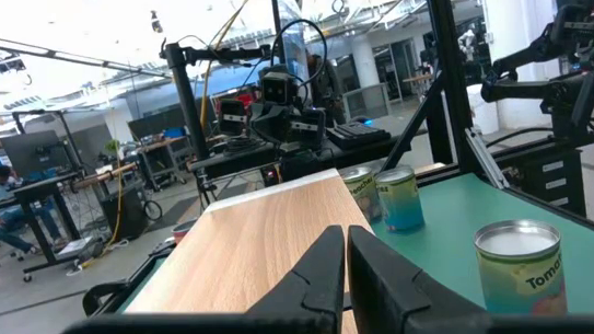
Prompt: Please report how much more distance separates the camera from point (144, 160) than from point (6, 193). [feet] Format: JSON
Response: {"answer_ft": 3.6}

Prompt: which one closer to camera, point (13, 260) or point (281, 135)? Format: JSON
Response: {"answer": "point (281, 135)"}

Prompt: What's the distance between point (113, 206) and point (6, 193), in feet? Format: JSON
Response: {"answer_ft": 3.4}

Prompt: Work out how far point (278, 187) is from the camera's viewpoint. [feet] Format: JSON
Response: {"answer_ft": 1.7}

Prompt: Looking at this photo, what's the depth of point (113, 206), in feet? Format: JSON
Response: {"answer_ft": 14.7}

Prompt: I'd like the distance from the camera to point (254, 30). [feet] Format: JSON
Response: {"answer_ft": 14.4}

